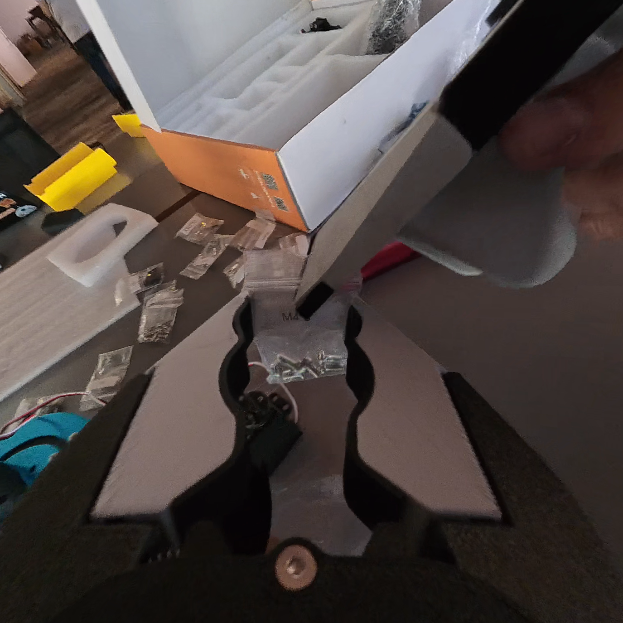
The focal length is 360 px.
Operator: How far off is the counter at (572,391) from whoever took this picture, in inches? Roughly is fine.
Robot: approx. 8 inches
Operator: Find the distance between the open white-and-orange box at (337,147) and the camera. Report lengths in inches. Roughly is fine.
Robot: approx. 13 inches
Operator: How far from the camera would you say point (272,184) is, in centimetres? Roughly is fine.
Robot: approx. 34 centimetres
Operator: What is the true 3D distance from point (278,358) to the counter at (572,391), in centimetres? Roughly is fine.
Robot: approx. 17 centimetres
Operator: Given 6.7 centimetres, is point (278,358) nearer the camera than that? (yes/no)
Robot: no
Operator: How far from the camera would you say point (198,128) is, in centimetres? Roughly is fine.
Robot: approx. 44 centimetres
